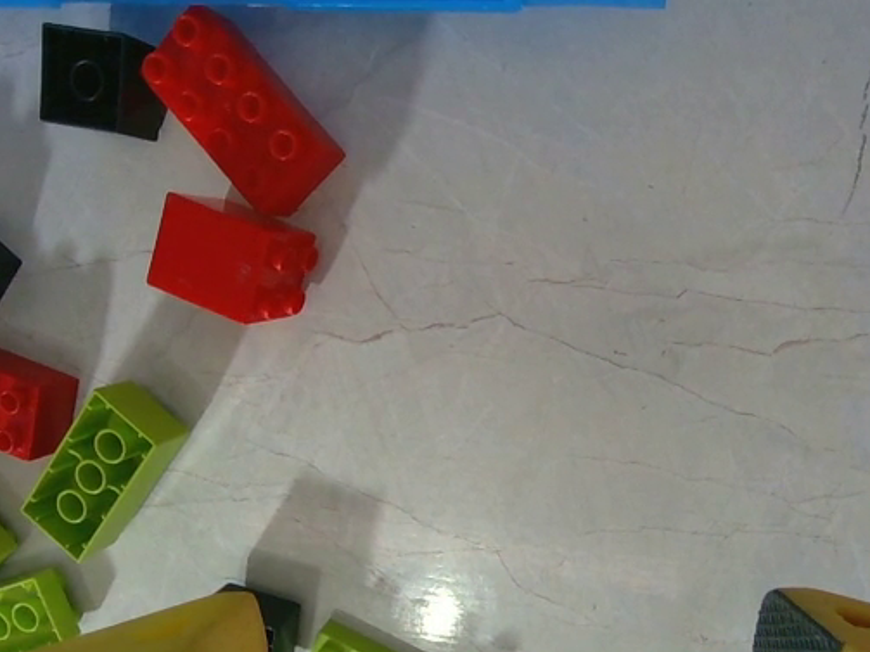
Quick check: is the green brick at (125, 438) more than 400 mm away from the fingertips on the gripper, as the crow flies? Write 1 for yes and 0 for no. 0
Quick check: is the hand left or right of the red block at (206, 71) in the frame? Right.
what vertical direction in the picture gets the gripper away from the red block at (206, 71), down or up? Down.
